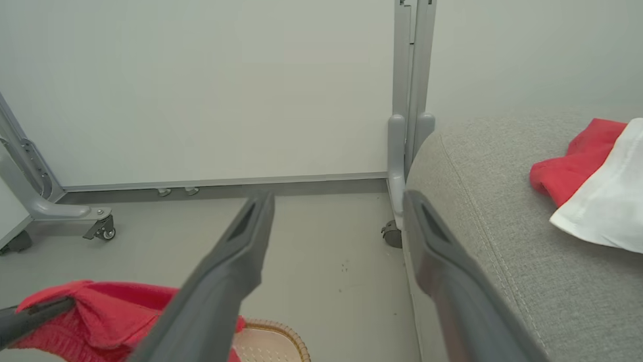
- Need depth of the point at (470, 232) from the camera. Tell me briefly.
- Around 318 millimeters.
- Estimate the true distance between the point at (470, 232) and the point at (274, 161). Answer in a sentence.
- It's about 604 millimeters.
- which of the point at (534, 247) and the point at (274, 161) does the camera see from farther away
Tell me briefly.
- The point at (274, 161), I'd say.
